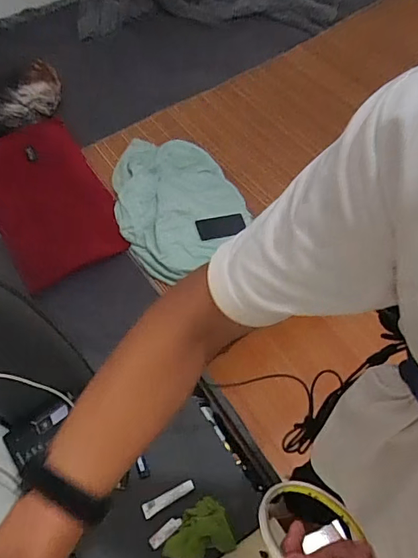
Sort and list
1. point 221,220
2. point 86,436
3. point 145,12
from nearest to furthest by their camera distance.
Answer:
1. point 86,436
2. point 221,220
3. point 145,12

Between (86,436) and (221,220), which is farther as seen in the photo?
(221,220)

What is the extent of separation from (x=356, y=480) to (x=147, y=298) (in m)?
0.957

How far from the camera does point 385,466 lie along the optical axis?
0.475 meters

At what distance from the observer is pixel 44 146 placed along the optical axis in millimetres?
1673

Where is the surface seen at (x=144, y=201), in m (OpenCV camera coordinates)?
(-0.217, -0.261, 1.522)

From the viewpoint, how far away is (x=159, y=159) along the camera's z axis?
164.4 cm

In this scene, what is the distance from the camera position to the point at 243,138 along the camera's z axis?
184.5cm

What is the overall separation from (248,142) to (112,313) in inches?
36.98

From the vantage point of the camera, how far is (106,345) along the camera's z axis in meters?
1.330

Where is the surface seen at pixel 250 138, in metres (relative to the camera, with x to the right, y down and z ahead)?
(0.169, -0.578, 1.867)

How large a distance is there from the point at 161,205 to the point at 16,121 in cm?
80.2

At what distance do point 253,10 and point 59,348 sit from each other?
201.0 cm

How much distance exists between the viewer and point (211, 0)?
2208 millimetres

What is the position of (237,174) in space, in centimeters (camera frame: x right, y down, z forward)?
(10.7, -39.5, 171.1)

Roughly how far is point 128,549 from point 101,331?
1.861 feet

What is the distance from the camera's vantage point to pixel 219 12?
2.234 metres

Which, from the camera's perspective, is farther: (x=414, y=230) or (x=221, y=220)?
(x=221, y=220)

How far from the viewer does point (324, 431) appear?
0.605 m

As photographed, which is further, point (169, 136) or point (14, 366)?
point (169, 136)

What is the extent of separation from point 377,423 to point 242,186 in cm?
128.4

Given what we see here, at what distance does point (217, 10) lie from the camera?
221.3 cm

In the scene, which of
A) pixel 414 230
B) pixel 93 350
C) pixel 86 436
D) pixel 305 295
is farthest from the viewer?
pixel 93 350
